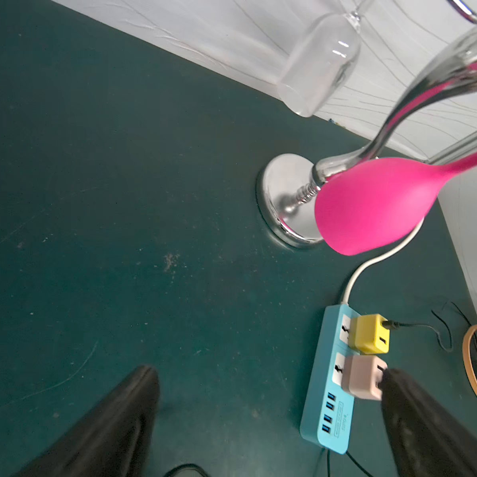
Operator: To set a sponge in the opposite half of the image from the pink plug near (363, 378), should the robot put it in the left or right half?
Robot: left
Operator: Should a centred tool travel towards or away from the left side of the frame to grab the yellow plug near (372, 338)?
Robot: away from
